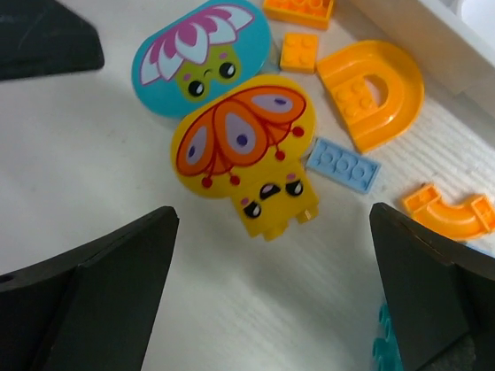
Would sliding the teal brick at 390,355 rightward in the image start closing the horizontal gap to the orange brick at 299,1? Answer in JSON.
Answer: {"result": "no"}
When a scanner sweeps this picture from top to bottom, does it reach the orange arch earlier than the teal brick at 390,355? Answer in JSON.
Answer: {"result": "yes"}
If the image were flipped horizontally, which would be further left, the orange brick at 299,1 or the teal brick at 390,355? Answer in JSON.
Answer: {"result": "the teal brick"}
